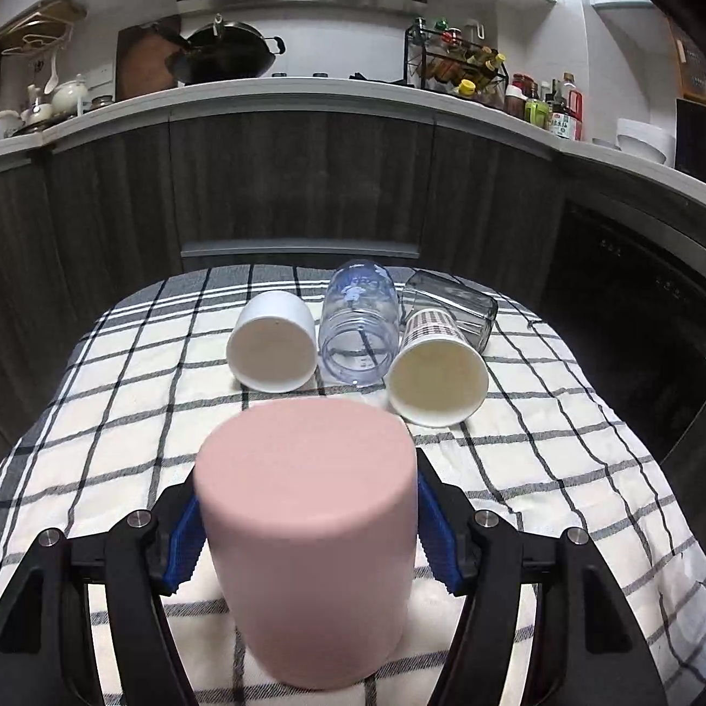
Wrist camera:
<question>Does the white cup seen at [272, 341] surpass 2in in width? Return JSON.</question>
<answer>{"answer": true}</answer>
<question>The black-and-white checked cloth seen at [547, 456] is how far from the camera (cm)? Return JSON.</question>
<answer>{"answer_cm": 21.0}</answer>
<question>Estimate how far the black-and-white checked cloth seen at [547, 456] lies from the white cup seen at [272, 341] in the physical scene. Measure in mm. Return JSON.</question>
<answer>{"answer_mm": 234}</answer>
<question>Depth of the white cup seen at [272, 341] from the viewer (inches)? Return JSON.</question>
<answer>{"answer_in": 9.5}</answer>
